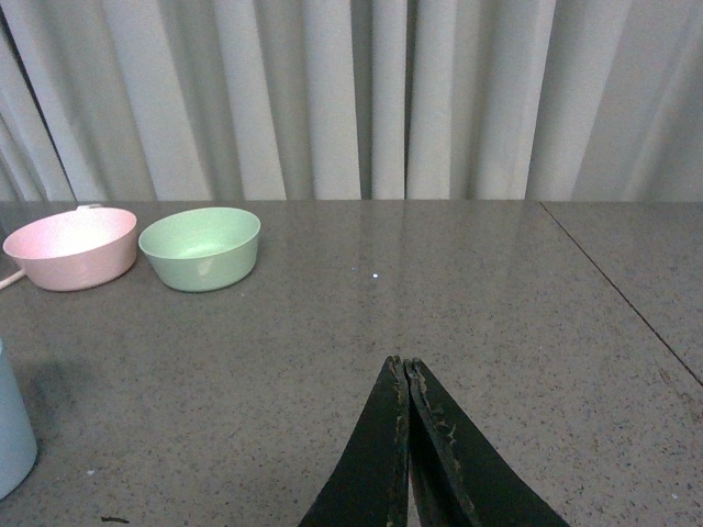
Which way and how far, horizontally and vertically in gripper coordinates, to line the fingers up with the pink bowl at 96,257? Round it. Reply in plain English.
Aligning the claw with the pink bowl at 96,257 in gripper coordinates takes 0.25 metres left and 0.13 metres down.
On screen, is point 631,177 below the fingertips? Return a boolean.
False.
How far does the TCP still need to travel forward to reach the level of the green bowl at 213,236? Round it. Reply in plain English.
0.37 metres or so.
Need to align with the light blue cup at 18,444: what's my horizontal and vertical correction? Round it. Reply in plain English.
0.20 metres left and 0.14 metres down to line up with the light blue cup at 18,444.
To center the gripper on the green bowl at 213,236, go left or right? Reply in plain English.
Left, judging by the image.
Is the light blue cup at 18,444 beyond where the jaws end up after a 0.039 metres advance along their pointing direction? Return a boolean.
True
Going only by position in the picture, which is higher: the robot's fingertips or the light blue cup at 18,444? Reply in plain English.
In the picture, the robot's fingertips appear higher than the light blue cup at 18,444.
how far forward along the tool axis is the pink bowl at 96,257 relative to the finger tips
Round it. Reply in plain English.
0.29 metres forward.
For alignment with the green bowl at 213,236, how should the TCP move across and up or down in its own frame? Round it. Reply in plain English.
To center the green bowl at 213,236 on the tool axis, the gripper moves 0.17 metres left and 0.15 metres down.
